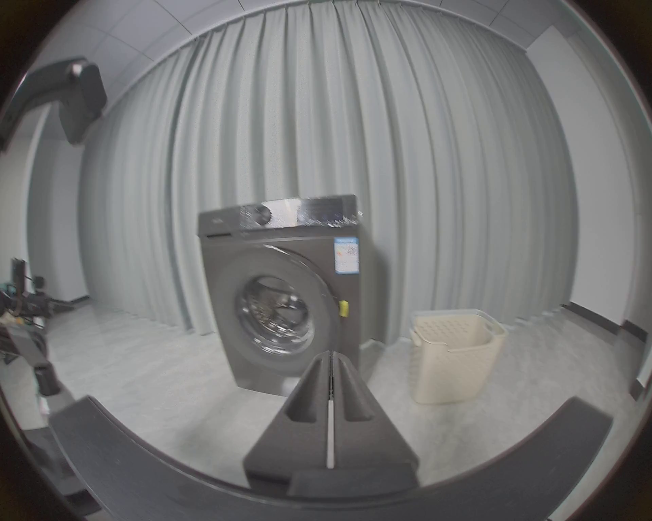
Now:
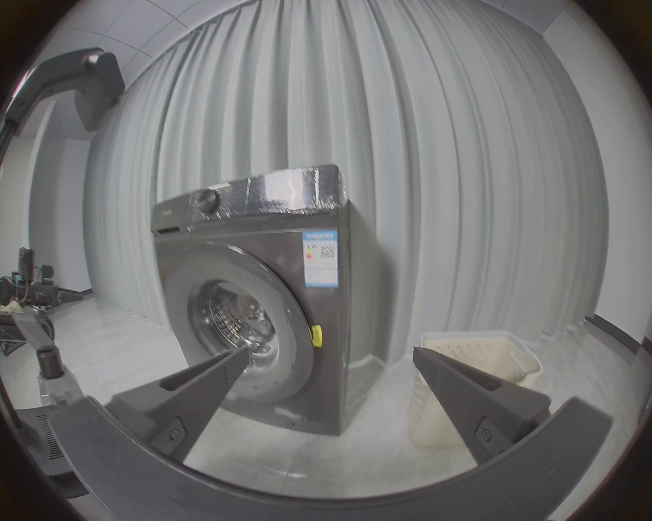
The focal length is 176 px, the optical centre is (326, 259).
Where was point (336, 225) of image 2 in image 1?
[356, 233]
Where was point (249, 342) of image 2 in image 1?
[281, 328]
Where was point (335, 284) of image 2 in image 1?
[356, 271]
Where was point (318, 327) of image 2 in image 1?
[344, 302]
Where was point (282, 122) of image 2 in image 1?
[293, 143]
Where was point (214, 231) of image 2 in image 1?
[265, 236]
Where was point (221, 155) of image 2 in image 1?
[236, 169]
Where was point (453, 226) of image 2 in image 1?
[433, 230]
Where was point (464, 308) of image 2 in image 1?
[446, 295]
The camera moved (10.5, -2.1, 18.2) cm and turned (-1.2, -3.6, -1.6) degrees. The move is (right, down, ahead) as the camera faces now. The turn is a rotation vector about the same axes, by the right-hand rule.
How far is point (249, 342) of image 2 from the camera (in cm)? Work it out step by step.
In image 1: (281, 328)
Lens distortion: too large to triangulate
Estimated depth ≈ 52.9 cm
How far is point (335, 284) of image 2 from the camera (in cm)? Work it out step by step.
In image 1: (356, 271)
Lens distortion: small
With the camera's turn undone = (356, 271) rotated by (1.2, 3.6, 1.6) degrees = (367, 268)
Disparity in x = 367 - 335 = 32 px
Pixels from centre = 367 - 326 = 41 px
Depth = (focal length * move right - pixels from centre * move ahead) / disparity = (176 * 10.5 - 41 * 18.2) / 32 = (1848 - 746.2) / 32 = 1101.8 / 32 = 34.4 cm
